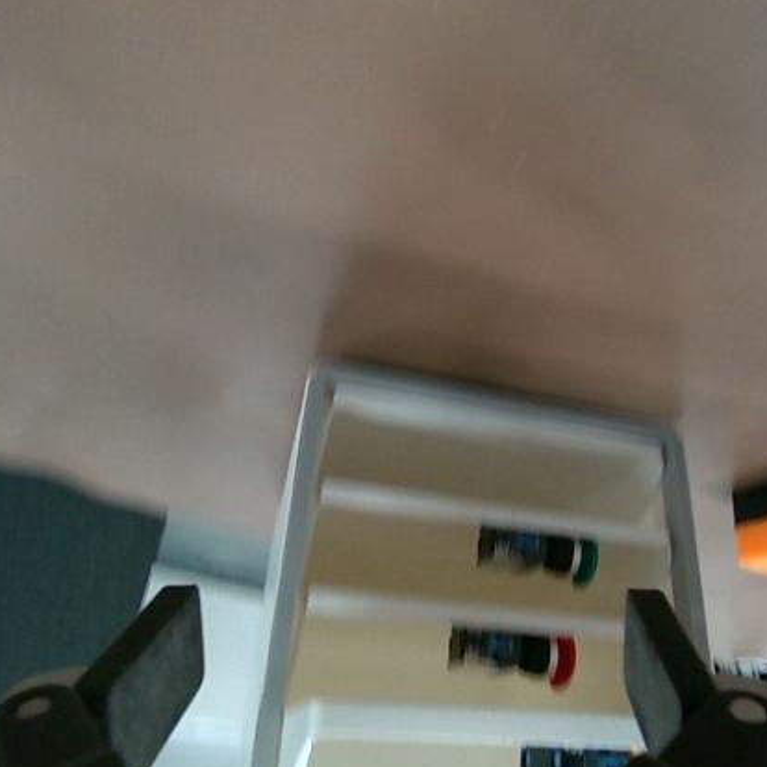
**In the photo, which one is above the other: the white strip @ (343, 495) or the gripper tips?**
the white strip @ (343, 495)

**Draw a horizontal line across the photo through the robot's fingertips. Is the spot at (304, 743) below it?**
yes

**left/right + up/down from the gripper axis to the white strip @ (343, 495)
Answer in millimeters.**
62 millimeters to the left / 51 millimeters down

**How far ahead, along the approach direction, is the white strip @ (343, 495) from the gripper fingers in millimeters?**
approximately 285 millimeters

